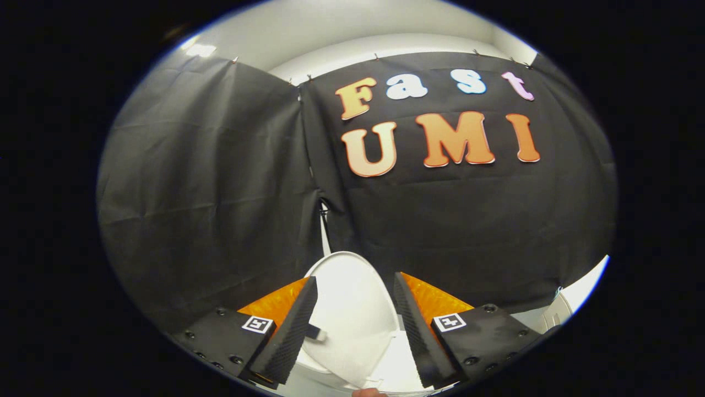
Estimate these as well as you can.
Find the distance between the spot at pixel (264, 114) and the camera. Round it. Write numbers in words.
Eighty-one centimetres.
As seen in the photo, which lies farther from the camera: the spot at pixel (314, 84) or the black cloth wall at pixel (209, 182)?
The spot at pixel (314, 84).
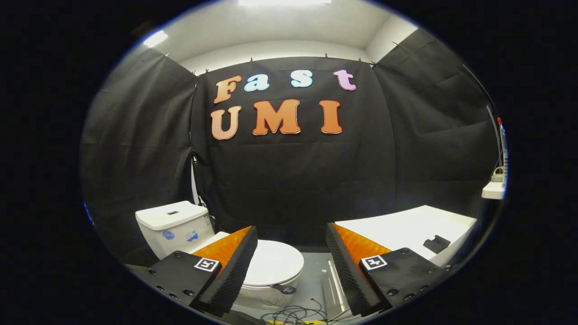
Find the distance between the spot at pixel (332, 152) and the camera. Round it. Write numbers in words.
One hundred eleven centimetres.
